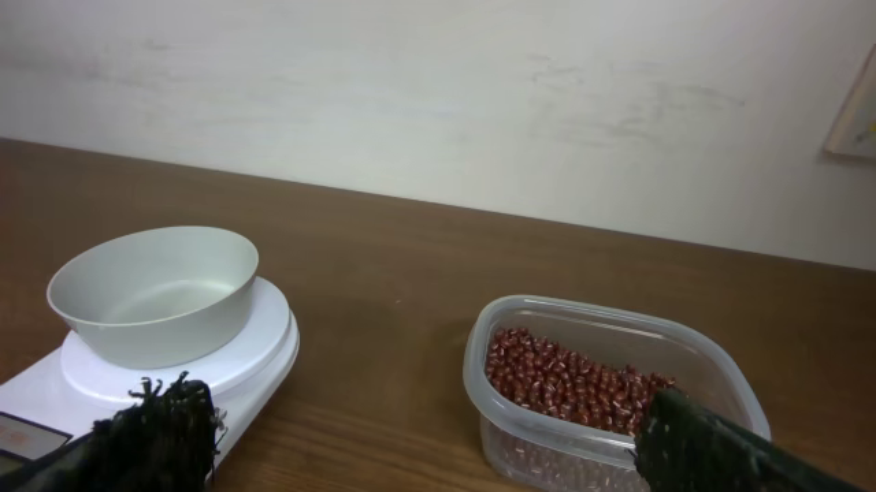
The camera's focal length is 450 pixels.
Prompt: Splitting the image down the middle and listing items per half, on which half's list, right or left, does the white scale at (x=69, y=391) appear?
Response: left

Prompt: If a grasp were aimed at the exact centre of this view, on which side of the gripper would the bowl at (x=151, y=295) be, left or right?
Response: left

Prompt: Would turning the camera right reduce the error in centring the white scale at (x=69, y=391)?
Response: no

